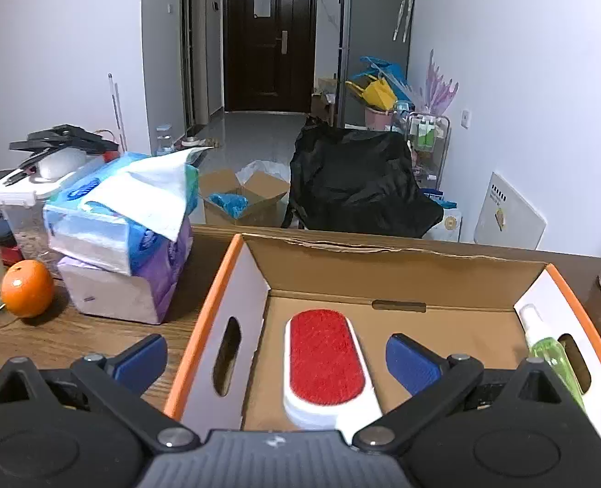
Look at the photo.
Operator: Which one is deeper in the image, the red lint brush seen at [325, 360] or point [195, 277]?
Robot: point [195, 277]
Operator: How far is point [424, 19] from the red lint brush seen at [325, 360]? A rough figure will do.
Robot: 2572 millimeters
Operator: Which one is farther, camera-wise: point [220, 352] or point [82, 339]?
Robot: point [82, 339]
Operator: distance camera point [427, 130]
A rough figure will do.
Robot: 1622 millimeters
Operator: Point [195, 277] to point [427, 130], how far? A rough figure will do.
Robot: 1602 millimeters
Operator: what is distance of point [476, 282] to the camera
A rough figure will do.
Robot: 321 millimeters
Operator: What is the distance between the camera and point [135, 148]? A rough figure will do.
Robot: 2390 millimeters
